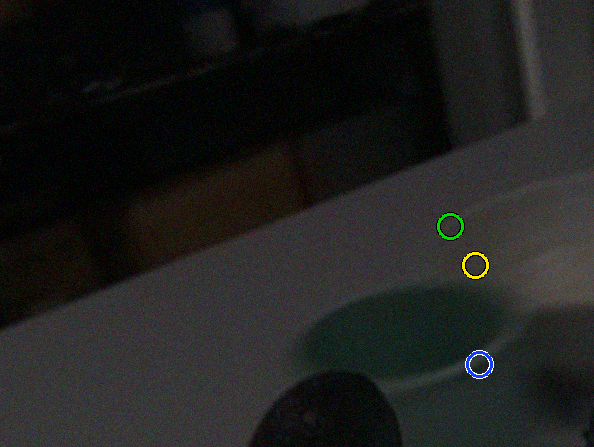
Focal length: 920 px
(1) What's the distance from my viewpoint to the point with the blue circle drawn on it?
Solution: Roughly 280 mm.
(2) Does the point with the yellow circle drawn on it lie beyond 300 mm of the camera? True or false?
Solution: true
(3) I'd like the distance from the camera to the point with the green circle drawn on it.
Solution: Roughly 450 mm.
